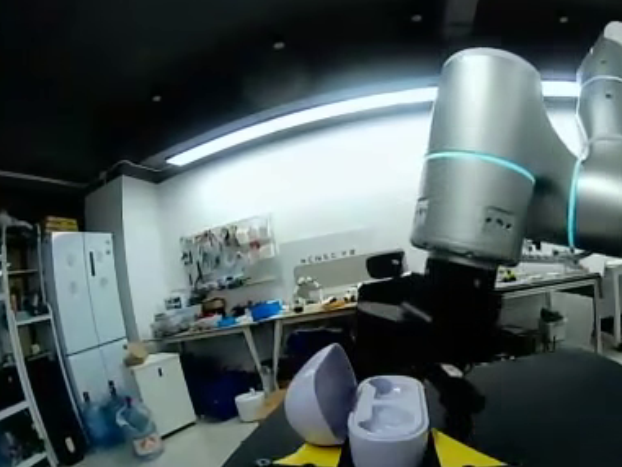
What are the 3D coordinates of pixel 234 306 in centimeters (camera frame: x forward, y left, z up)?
(346.1, 80.9, -71.2)

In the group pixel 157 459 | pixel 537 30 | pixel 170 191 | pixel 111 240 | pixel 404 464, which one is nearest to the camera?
pixel 404 464

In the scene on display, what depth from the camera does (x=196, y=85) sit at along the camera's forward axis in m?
3.378

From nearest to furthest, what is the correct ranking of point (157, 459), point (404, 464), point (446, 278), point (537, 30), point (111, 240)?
point (404, 464)
point (446, 278)
point (157, 459)
point (537, 30)
point (111, 240)

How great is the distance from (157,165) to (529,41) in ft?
13.456

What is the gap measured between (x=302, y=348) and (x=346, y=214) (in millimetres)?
1299

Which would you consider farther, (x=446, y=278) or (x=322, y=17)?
(x=322, y=17)

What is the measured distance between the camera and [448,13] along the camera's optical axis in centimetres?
248.3

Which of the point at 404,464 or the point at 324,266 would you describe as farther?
the point at 324,266

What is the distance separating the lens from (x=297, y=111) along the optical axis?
9.671 feet

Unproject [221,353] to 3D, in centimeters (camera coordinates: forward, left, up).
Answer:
(322.6, 93.8, -113.6)

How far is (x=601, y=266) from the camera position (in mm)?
1932

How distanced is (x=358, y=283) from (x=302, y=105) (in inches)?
68.18

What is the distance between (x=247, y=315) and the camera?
10.023 feet

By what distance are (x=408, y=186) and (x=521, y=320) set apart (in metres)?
1.625

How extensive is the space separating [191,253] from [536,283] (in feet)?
10.942

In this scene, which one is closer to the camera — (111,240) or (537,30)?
(537,30)

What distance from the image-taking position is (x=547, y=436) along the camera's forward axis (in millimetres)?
295

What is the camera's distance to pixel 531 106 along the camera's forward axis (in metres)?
0.227

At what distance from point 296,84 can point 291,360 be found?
252.1 cm

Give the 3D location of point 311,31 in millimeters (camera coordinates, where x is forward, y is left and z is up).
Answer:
(2837, 116, 1889)

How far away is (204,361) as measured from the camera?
3.256 meters

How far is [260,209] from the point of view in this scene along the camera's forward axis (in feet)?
11.546
